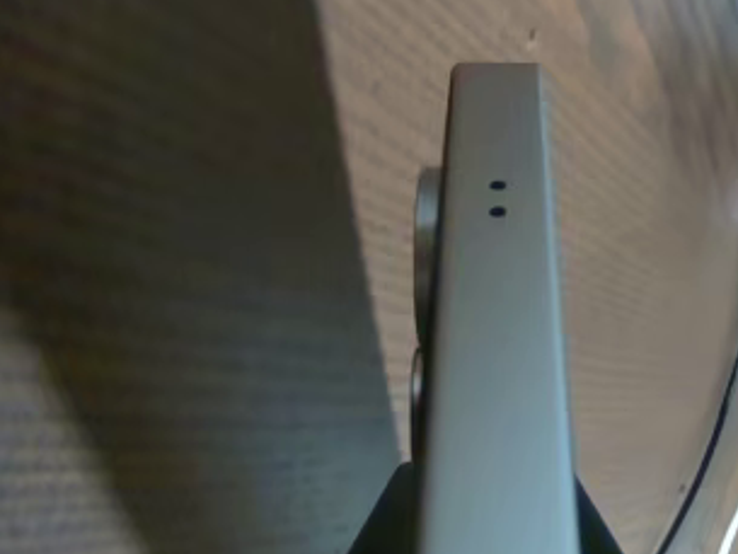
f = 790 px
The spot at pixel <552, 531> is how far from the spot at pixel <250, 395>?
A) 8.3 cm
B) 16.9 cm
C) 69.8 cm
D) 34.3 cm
A
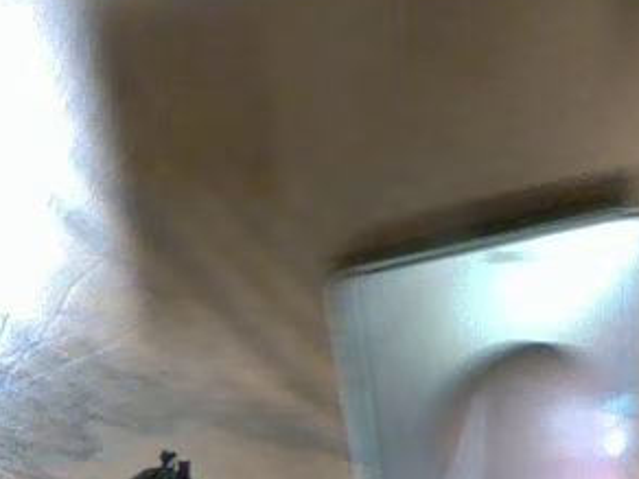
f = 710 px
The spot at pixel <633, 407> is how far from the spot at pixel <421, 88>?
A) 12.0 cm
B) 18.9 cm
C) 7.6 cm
A
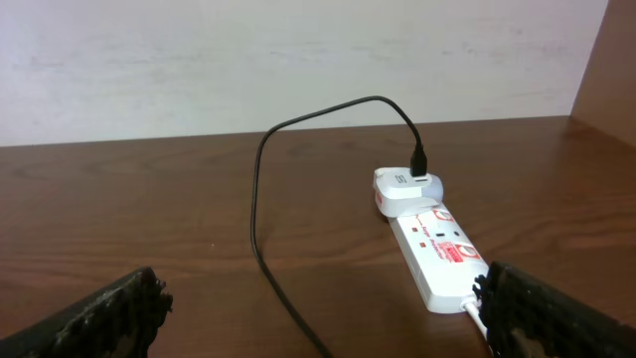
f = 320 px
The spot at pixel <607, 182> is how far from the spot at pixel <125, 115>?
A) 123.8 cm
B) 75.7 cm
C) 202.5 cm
B
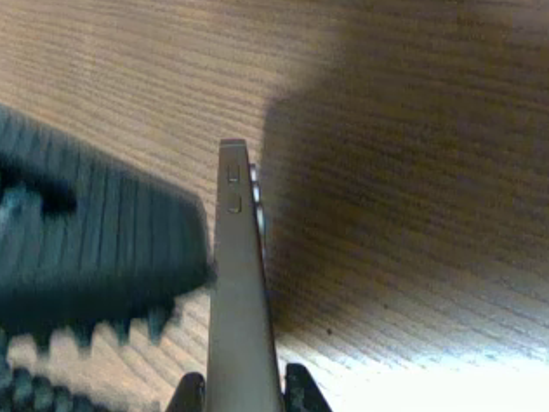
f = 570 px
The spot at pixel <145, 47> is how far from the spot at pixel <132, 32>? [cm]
1.0 cm
